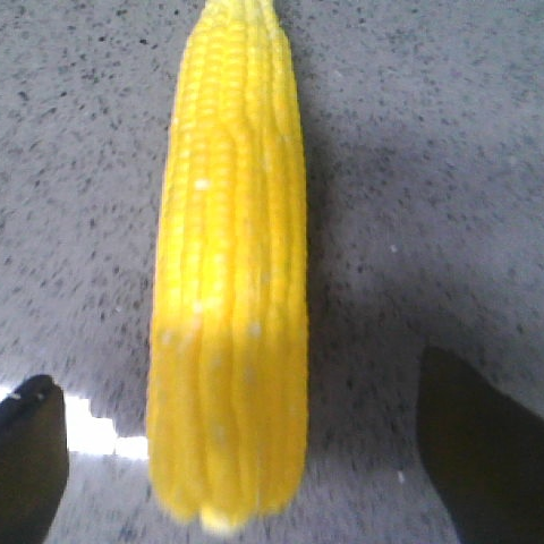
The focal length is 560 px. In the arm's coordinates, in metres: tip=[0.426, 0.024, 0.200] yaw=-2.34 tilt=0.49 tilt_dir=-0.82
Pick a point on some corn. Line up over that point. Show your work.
Corn: at (228, 374)
Going straight down, the gripper lands at: (244, 392)
Gap right in the image ≈ -0.005 m
Gap up in the image ≈ 0.005 m
Image right, in the arm's axes = (cos(yaw), sin(yaw)) = (cos(-2.34), sin(-2.34)) = (-0.696, -0.718)
Image up, in the arm's axes = (-sin(yaw), cos(yaw)) = (0.718, -0.696)
Move = gap right × image right + gap up × image up = -0.005 × (-0.696, -0.718) + 0.005 × (0.718, -0.696) = (0.007, 0.000) m
New position = tip + move = (0.426, 0.024) + (0.007, 0.000) = (0.433, 0.024) m
Length of the move = √(0.007² + 0.000²) = 0.007 m
Lined up already (within 0.02 m)? 0.007 < 0.02, so yes
